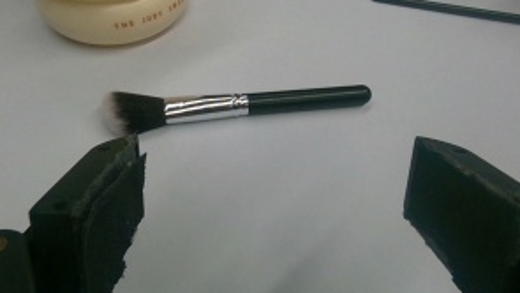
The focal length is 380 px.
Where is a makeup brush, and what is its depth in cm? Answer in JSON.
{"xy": [136, 113], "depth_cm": 20.3}
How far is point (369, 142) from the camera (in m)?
0.214
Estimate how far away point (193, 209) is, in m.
0.183
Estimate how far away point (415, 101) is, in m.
0.236
